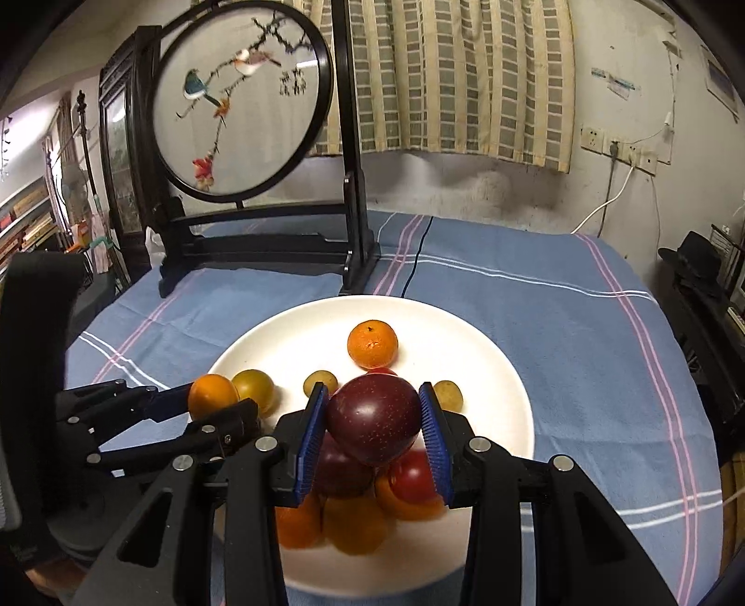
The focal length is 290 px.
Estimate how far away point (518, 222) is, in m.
0.880
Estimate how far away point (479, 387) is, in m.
0.215
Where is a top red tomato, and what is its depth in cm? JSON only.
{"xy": [409, 476], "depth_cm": 12.0}
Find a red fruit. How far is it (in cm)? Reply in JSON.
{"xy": [373, 417], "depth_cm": 10.2}
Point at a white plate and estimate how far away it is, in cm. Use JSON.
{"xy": [303, 339], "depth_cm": 27.2}
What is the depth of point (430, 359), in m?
0.249
